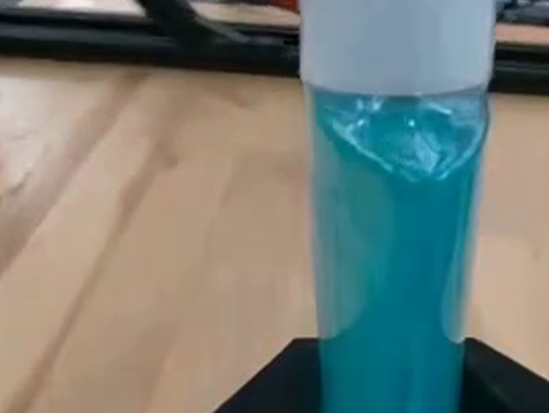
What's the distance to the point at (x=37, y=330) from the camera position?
30.0 centimeters.
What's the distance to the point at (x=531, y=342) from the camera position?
29.4 centimeters.
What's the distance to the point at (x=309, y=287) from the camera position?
32.7 centimeters.
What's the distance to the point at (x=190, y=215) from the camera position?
38.1 centimeters.
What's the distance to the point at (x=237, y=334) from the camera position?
29.8 centimeters.
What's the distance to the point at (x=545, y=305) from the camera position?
31.5 centimeters.
